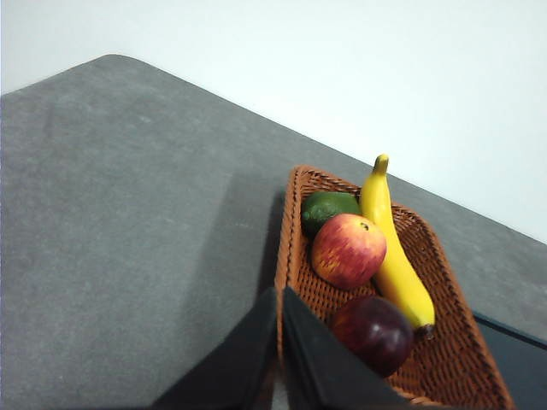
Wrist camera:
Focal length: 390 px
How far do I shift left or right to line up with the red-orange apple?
right: 2.5 in
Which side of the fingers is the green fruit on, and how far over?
right: 2.1 in
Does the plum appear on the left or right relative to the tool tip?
right
